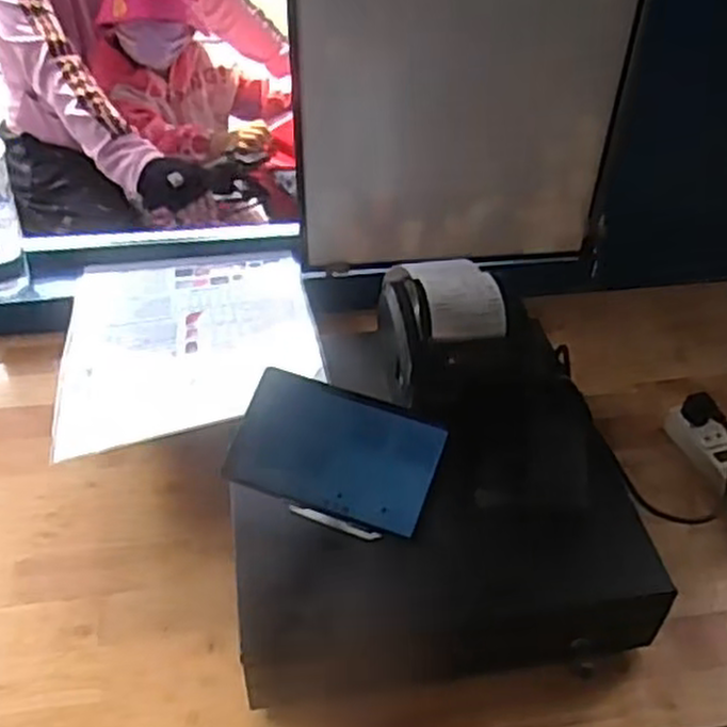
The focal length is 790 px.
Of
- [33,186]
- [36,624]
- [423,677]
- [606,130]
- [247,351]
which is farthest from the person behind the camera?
[33,186]

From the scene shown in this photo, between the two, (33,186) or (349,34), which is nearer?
(349,34)

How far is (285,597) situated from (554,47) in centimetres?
73.5

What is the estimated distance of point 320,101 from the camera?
990mm

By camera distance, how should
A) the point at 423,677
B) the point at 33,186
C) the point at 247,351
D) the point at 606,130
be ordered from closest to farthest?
the point at 423,677, the point at 247,351, the point at 606,130, the point at 33,186

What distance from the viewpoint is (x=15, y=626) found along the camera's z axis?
0.782 m

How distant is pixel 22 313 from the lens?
1117mm

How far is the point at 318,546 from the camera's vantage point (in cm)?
72.6

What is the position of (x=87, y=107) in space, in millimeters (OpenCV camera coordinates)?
(-450, -419, 1343)

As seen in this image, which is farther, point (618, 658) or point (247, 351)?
point (247, 351)

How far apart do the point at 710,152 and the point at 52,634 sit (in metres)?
1.029

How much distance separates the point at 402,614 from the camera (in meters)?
0.711

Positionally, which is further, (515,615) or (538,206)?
(538,206)

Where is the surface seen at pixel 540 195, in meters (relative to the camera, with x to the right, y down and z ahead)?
(0.247, -0.232, 1.101)

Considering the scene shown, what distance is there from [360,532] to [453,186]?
1.827ft

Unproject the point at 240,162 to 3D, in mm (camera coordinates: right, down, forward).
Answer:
(-210, -343, 1389)

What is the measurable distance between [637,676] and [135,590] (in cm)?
50.4

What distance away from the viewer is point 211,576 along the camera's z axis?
0.826 meters

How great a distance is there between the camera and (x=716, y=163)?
1117mm

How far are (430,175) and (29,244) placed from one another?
53.9 centimetres

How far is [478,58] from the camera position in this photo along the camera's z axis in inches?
39.51

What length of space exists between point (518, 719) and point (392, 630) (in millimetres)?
143

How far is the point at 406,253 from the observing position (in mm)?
1131
